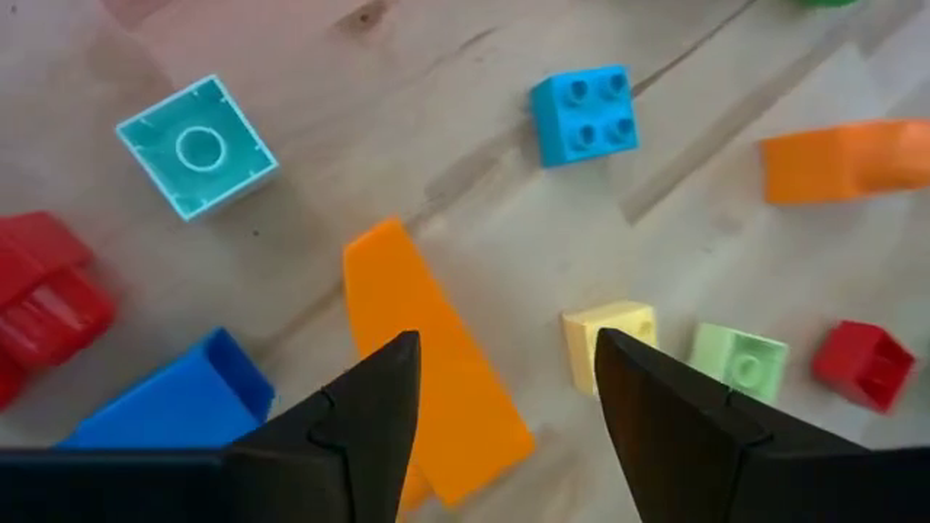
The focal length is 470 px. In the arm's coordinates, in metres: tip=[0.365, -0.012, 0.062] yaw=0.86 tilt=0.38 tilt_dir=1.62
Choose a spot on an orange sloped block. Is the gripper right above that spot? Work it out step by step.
Orange sloped block: at (433, 369)
Going straight down, the gripper lands at: (461, 312)
Error right in the picture ≈ -0.010 m
Error up in the picture ≈ -0.019 m
Picture right, in the arm's axes = (cos(yaw), sin(yaw)) = (cos(0.86), sin(0.86)) = (0.652, 0.758)
Picture up, in the arm's axes = (-sin(yaw), cos(yaw)) = (-0.758, 0.652)
Move = error right × picture right + error up × picture up = -0.010 × (0.652, 0.758) + (-0.019) × (-0.758, 0.652) = (0.008, -0.020) m
New position = tip + move = (0.365, -0.012) + (0.008, -0.020) = (0.373, -0.032) m
Distance to move = √(0.008² + (-0.020)²) = 0.022 m
Lined up (within 0.02 m)? 0.022 ≥ 0.02, so no
